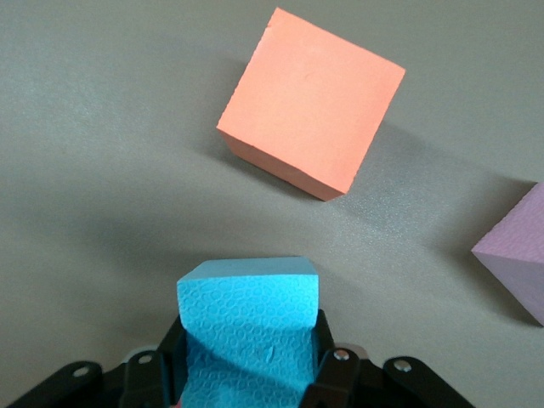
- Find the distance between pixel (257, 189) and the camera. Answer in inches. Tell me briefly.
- Measured from the camera, pixel (257, 189) is 7.7in away.
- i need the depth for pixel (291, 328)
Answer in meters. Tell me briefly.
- The range from the camera to pixel (291, 328) is 0.137m.
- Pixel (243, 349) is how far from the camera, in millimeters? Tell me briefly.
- In this image, the depth of pixel (243, 349) is roughly 136mm.
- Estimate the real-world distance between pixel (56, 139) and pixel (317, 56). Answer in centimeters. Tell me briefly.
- The actual distance between pixel (56, 139) and pixel (317, 56) is close to 16.3cm.
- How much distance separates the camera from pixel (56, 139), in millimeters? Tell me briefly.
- From the lens, pixel (56, 139) is about 197mm away.
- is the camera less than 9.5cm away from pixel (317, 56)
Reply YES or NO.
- NO
